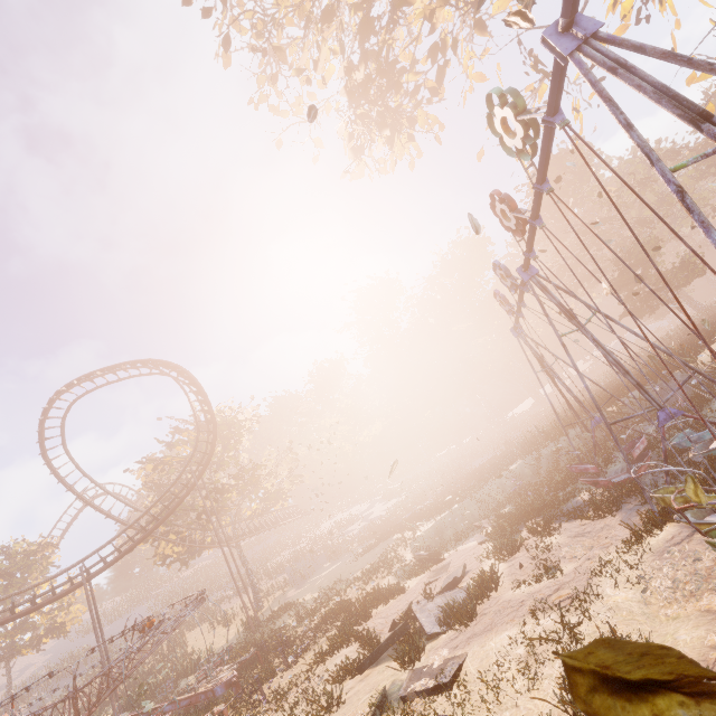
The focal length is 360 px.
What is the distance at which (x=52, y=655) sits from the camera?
51.1 metres

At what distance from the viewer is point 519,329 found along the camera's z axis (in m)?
14.6

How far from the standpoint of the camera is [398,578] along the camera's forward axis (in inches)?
654

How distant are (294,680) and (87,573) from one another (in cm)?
1846

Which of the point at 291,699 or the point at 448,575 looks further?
the point at 448,575

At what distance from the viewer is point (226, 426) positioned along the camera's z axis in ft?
125

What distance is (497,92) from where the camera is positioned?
5.31 meters

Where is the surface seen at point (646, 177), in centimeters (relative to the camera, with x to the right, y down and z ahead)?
(3096, -1941, 3847)

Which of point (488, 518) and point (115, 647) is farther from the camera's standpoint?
point (115, 647)

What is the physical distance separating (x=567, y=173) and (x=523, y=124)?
53.0 metres

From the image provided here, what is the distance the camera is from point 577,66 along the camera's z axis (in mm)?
3580

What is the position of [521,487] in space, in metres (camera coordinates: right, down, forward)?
(8.63, 6.81, 18.86)

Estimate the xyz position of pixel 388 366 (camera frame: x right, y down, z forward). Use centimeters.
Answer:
(630, 172, 7331)

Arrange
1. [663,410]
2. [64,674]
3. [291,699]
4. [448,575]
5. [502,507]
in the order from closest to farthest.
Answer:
[663,410] → [291,699] → [448,575] → [502,507] → [64,674]

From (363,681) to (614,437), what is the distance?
862 centimetres

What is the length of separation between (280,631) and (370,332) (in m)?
61.1

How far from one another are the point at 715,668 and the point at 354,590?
727 inches

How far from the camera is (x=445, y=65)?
16328mm

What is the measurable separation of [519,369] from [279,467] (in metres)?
49.5

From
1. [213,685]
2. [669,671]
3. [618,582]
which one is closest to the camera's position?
[669,671]

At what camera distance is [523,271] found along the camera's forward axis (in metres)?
9.16

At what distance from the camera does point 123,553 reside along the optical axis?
23.4 meters

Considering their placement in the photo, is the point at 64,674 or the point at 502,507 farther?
the point at 64,674
